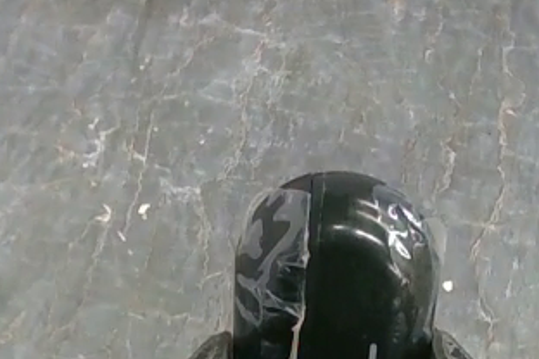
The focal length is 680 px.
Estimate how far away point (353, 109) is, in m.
0.493
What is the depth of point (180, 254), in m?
0.428
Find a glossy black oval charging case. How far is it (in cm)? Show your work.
Pixel: (332, 340)
Opposite edges: (234, 325), (431, 336)
Apparent span = √((431 - 234)² + (336 - 325)²) = 197 px
Physical span ≈ 3.8 cm
Depth = focal length × physical span / apparent span = 680 × 3.8 / 197 = 13.1 cm
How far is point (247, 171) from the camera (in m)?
0.459
